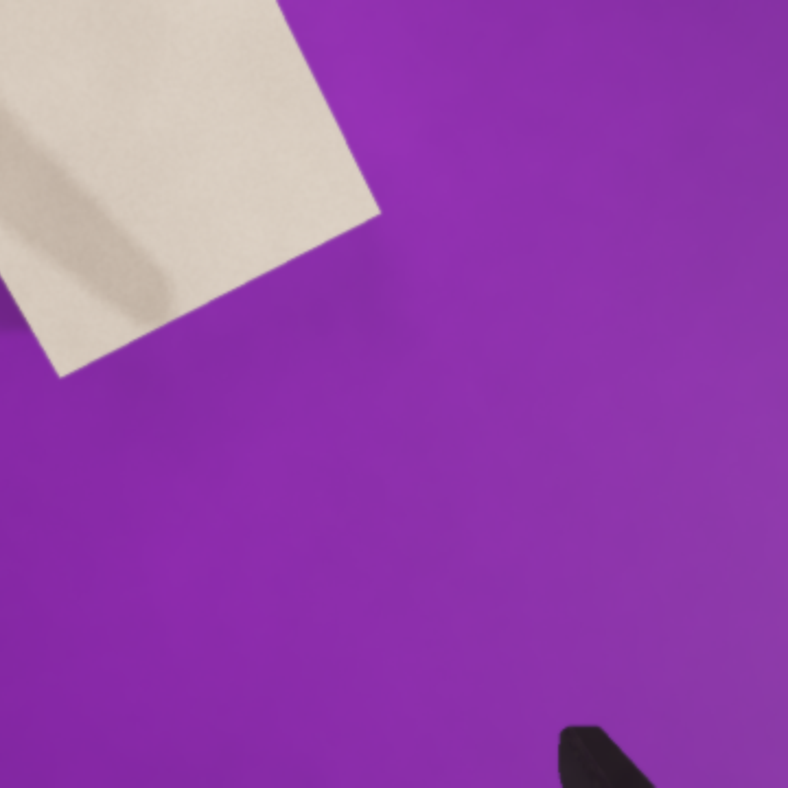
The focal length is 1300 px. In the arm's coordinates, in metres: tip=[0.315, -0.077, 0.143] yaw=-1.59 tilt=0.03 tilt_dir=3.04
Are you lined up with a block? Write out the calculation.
Block: at (121, 149)
Where the gripper would land: (270, 512)
Gap right in the picture ≈ -0.022 m
Gap up in the picture ≈ 0.073 m
Picture right, in the arm's axes = (cos(yaw), sin(yaw)) = (cos(-1.59), sin(-1.59)) = (-0.019, -1.000)
Picture up, in the arm's axes = (-sin(yaw), cos(yaw)) = (1.000, -0.019)
Move = gap right * picture right + gap up * picture up = -0.022 * (-0.019, -1.000) + 0.073 * (1.000, -0.019) = (0.073, 0.021) m
New position = tip + move = (0.315, -0.077) + (0.073, 0.021) = (0.388, -0.056) m
Distance to move = sqrt(0.073^2 + 0.021^2) = 0.076 m
Lined up (within 0.02 m)? 0.076 >= 0.02, so no
